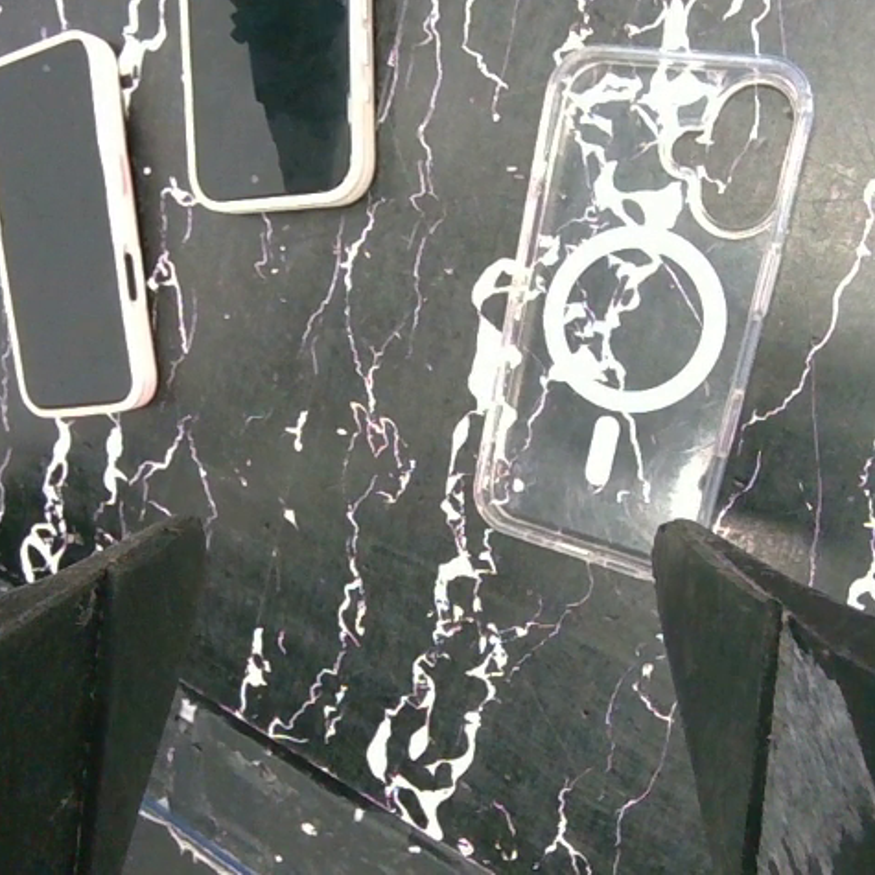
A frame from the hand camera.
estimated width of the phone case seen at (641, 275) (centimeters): 7.7
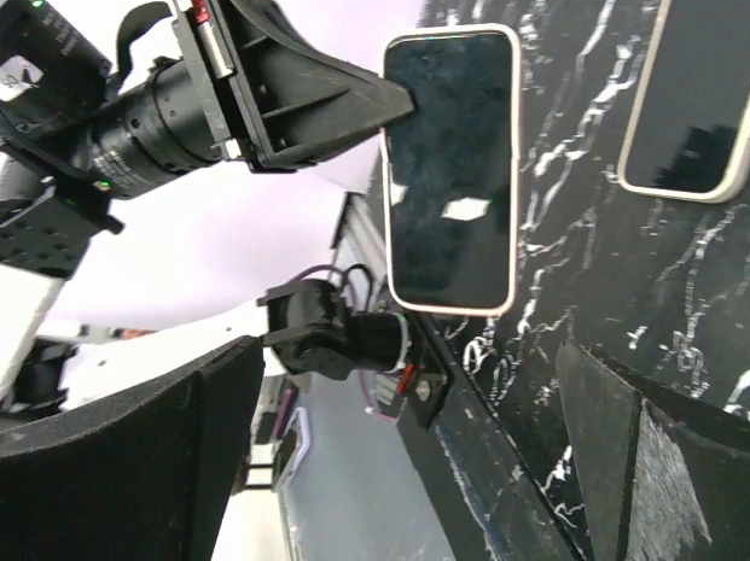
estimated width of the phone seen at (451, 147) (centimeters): 7.3
